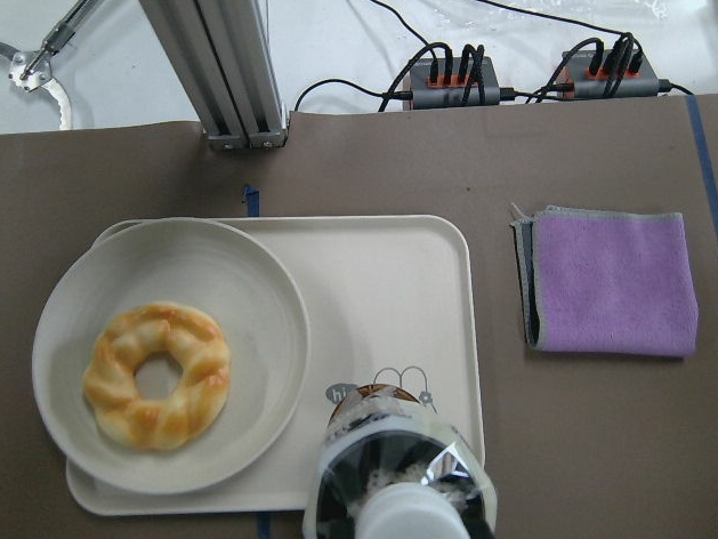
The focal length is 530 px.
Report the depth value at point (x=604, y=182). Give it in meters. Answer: About 0.460 m
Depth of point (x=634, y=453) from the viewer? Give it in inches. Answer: About 16.0 in
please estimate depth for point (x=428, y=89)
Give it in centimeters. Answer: About 56.0 cm
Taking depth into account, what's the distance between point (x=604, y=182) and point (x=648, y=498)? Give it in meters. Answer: About 0.257 m
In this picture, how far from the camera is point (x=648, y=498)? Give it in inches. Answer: About 15.7 in
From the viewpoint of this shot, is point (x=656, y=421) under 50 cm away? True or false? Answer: True
